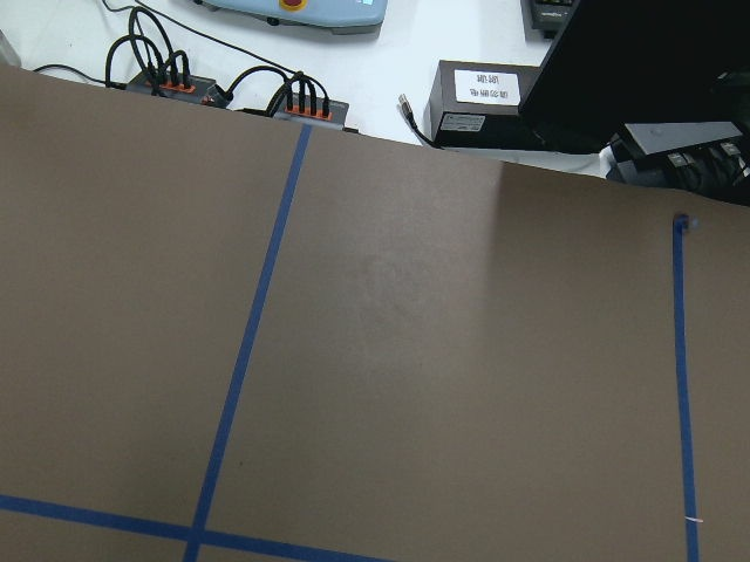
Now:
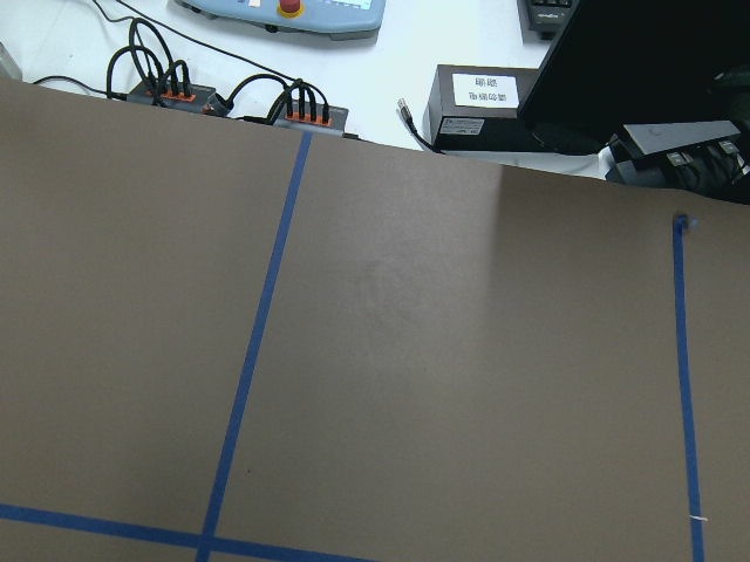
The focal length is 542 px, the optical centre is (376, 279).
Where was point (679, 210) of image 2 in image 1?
[679, 210]
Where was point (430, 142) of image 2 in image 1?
[430, 138]
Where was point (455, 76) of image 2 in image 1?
[456, 72]
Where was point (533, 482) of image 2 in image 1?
[528, 481]
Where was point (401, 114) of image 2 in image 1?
[402, 109]
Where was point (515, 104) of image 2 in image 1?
[516, 102]
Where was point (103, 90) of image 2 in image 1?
[102, 80]
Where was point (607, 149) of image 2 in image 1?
[608, 148]
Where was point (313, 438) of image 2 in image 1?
[307, 432]
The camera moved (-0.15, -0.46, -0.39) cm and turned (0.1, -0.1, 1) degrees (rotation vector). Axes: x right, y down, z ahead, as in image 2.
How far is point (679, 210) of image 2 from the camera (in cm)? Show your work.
Same point in image 1: (679, 210)
Lens distortion: small
With the camera's turn undone = (679, 210) rotated by (-0.1, 0.1, -1) degrees = (679, 206)
Shift in y = 206 - 210 = -4 px, too small to triangulate
Depth: about 57.9 cm
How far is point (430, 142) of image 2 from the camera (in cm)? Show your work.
Same point in image 1: (430, 138)
Lens distortion: small
With the camera's turn undone = (430, 138) rotated by (-0.1, 0.1, -1) degrees = (428, 138)
Shift in y = 138 - 142 = -4 px, too small to triangulate
Depth: about 71.3 cm
